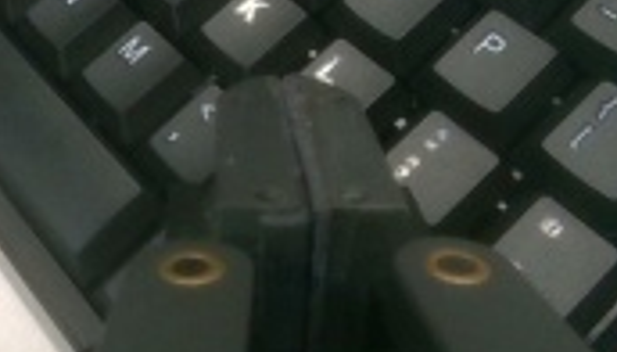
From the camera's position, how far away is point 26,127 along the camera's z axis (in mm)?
127

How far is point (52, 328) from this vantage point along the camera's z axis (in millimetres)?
133

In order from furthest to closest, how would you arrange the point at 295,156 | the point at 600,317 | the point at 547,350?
the point at 600,317 → the point at 295,156 → the point at 547,350

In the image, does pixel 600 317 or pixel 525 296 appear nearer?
pixel 525 296

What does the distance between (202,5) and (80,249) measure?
4.6cm

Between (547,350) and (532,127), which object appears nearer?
(547,350)

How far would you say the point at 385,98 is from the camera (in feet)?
0.390

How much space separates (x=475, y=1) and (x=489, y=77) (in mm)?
16

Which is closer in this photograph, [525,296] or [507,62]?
[525,296]

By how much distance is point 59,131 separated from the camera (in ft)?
0.413

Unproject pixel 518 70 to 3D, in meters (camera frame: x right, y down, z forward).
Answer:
(0.030, -0.016, 0.117)

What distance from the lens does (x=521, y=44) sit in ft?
0.390

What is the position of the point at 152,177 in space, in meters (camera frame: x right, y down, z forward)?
(-0.025, 0.000, 0.124)

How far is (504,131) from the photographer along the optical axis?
0.379 feet

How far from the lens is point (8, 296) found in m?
0.136

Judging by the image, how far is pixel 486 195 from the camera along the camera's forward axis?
0.112 m

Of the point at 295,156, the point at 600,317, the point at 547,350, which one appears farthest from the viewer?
the point at 600,317

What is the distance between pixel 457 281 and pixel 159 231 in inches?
2.43

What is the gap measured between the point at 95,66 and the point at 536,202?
7.2cm

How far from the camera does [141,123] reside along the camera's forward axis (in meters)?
0.125

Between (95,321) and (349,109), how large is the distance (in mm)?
49

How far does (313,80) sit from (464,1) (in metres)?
0.029

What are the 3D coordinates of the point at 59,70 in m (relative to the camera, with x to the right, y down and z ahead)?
(-0.044, -0.019, 0.133)
